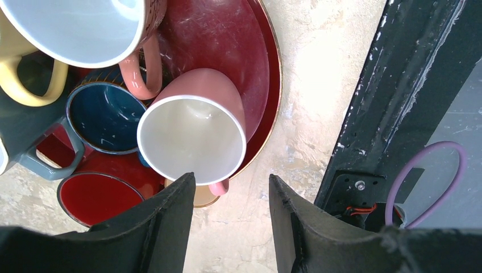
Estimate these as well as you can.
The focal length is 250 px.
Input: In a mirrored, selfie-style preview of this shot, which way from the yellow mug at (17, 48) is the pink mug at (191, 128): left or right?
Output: left
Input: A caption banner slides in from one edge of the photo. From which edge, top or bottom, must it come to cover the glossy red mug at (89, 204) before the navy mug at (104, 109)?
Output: bottom
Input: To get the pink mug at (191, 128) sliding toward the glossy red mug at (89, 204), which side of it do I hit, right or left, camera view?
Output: right
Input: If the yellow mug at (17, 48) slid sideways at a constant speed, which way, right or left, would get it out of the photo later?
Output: right
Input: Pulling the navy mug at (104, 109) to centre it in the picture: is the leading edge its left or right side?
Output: right
